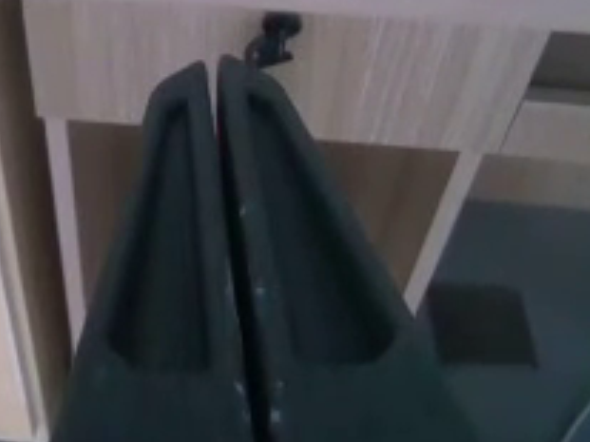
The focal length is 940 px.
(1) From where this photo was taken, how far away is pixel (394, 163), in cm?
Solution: 77.9 cm
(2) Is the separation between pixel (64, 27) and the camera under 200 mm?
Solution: no
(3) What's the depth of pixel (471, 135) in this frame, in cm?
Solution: 59.6 cm
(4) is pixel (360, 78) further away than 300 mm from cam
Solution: yes
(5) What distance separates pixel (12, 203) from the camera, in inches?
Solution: 24.9 in
